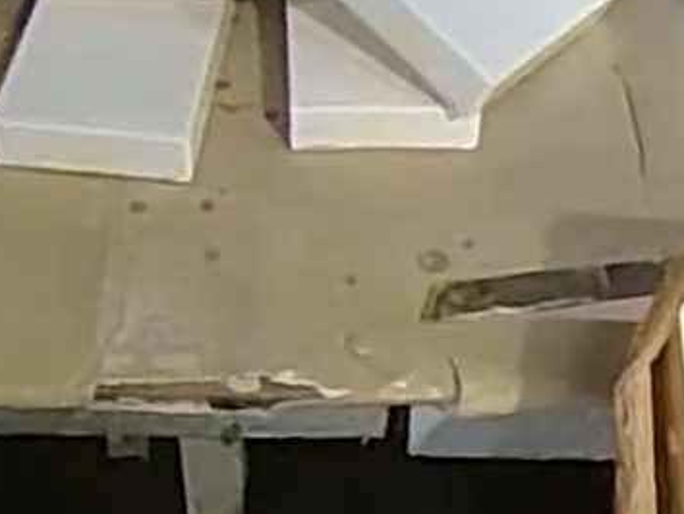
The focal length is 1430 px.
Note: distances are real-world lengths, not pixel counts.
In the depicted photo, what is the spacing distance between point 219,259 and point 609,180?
151 mm

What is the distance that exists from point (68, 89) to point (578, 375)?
0.700 feet

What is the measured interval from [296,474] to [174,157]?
766 mm

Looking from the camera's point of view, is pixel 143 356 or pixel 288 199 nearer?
pixel 143 356

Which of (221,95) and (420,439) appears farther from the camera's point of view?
(221,95)

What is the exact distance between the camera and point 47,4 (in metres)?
0.568

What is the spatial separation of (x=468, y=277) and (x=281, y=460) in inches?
30.58

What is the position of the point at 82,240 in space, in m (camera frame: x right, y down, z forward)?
(-0.091, -0.005, 0.513)

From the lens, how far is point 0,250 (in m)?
0.507

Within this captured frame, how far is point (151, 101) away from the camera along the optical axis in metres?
0.530

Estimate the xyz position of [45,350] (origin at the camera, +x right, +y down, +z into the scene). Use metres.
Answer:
(-0.095, 0.031, 0.470)

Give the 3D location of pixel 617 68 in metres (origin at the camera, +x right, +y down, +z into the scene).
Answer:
(0.111, -0.076, 0.576)

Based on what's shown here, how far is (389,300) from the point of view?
0.491 metres

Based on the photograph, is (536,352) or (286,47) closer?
(536,352)

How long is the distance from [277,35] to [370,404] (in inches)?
7.43

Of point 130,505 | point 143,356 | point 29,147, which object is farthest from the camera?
point 130,505

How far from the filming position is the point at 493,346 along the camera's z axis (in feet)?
1.570

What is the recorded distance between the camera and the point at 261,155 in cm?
55.0

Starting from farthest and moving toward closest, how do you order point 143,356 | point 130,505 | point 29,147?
point 130,505, point 29,147, point 143,356

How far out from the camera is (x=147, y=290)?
1.616 feet

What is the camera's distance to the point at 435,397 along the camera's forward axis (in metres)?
0.465

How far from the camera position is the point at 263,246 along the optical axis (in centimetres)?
51.1

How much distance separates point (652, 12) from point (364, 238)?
0.191 meters
